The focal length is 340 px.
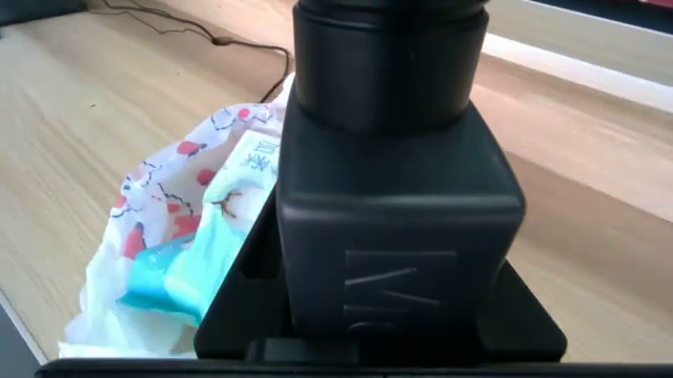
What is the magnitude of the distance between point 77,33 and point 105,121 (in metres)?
0.369

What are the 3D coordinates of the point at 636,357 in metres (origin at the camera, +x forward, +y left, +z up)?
(0.287, -0.253, -0.143)

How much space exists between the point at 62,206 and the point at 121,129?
5.44 inches

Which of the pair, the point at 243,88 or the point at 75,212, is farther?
the point at 243,88

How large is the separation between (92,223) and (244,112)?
0.608ft

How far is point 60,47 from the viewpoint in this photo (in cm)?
61.5

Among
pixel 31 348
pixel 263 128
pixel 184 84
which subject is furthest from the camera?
pixel 184 84

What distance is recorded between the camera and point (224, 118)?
355 millimetres

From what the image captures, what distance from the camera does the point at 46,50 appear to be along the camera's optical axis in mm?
604

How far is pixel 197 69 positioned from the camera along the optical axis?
588mm

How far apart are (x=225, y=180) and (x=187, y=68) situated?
40.4 centimetres

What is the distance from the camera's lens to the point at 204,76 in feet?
1.884

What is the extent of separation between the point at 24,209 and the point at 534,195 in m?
0.549

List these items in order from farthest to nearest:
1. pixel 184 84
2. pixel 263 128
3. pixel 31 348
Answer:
pixel 184 84 > pixel 263 128 > pixel 31 348

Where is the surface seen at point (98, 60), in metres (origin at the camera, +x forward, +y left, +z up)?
(0.589, 0.409, 0.221)

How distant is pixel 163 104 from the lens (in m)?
0.500

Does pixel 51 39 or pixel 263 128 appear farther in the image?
pixel 51 39

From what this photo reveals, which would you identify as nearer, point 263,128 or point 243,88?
point 263,128

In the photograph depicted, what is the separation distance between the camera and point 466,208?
0.052 m

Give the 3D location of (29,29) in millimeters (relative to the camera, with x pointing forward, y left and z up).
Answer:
(670, 598, 310)

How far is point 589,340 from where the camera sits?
0.295 m

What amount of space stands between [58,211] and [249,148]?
20.9cm

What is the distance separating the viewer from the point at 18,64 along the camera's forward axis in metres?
0.557
